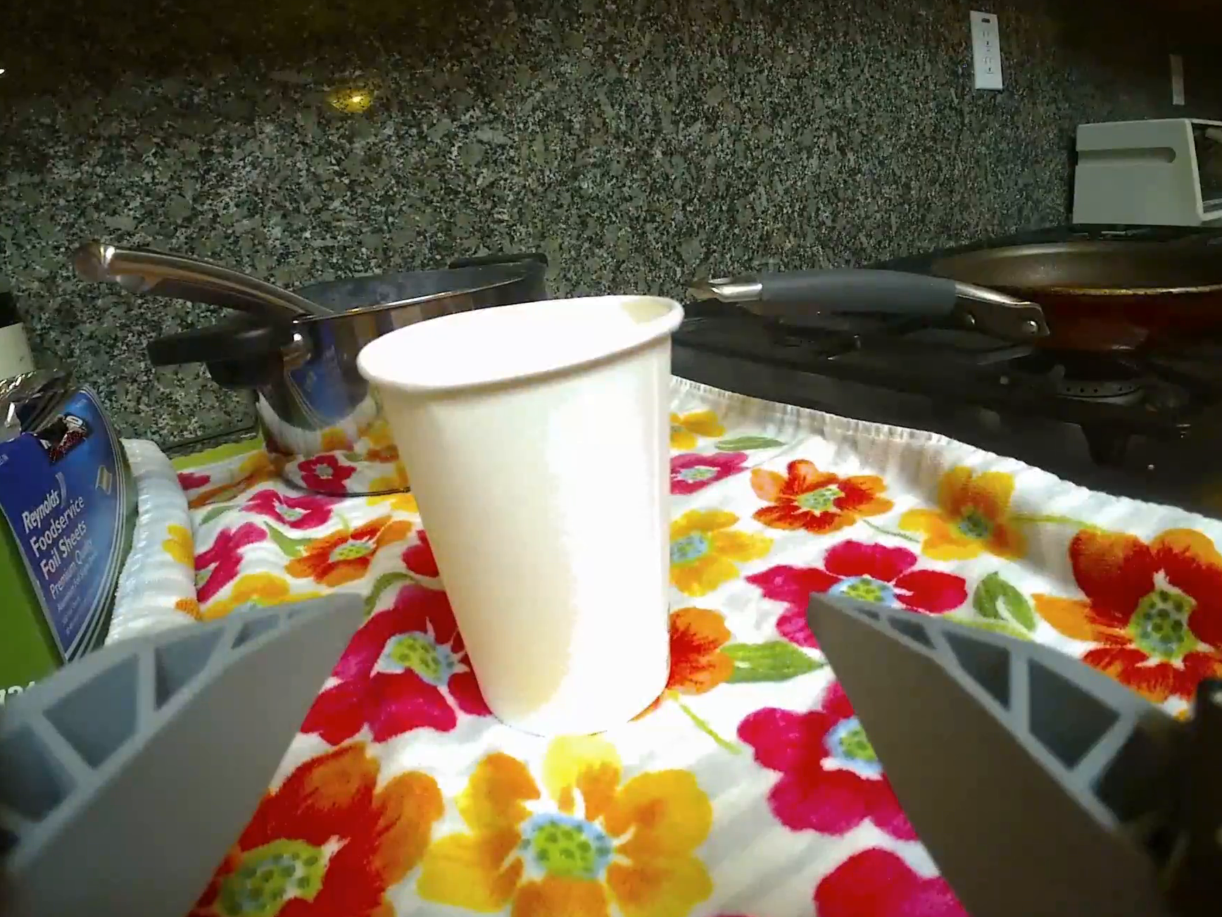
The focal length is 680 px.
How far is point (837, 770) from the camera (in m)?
0.157
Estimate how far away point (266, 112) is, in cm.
53.1
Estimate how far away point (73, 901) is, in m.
0.052
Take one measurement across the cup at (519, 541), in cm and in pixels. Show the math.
Physical size ~ 12.3 cm
Edge pixels: (519, 304), (519, 727)
Size in pixels = 727 - 304 = 423 px
